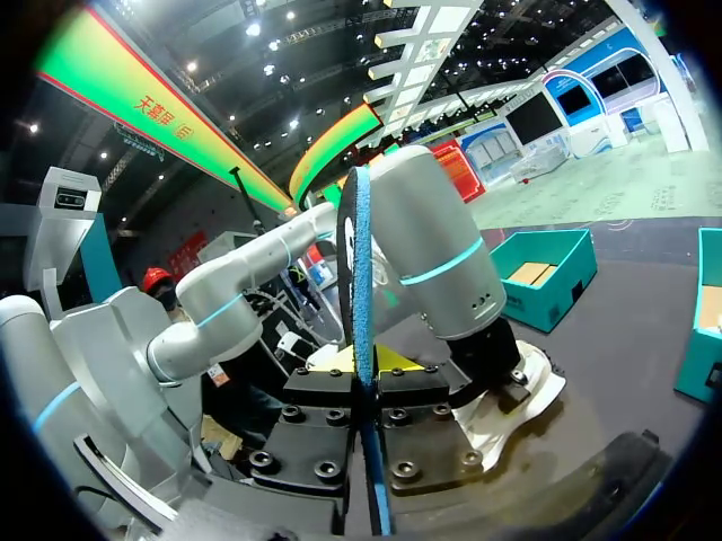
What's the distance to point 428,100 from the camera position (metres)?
7.79
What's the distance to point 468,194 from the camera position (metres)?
7.26
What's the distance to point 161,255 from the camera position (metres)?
5.70
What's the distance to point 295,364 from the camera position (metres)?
2.03
